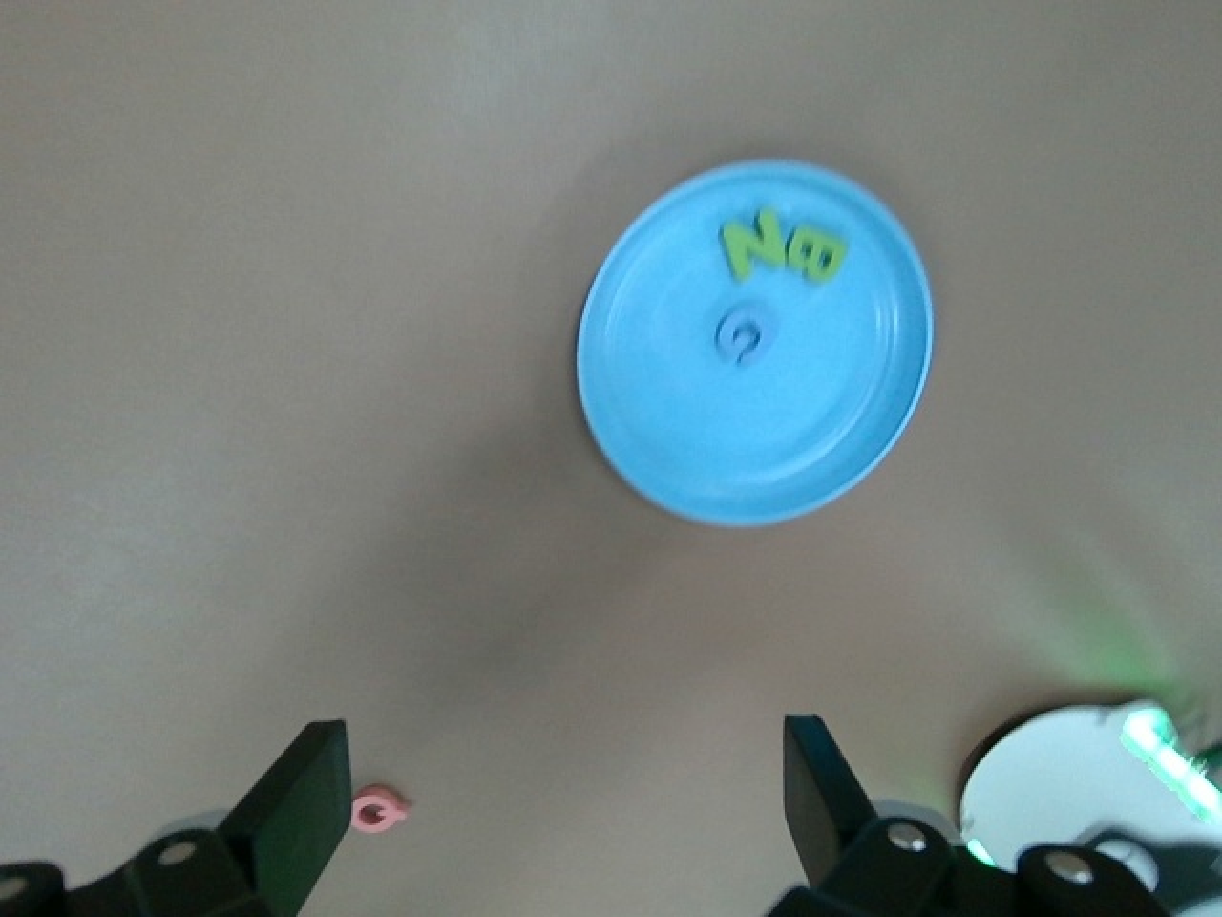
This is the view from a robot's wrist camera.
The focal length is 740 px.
Input: What would you say the width of the blue plate is? Answer in centimeters.
Output: 19.5
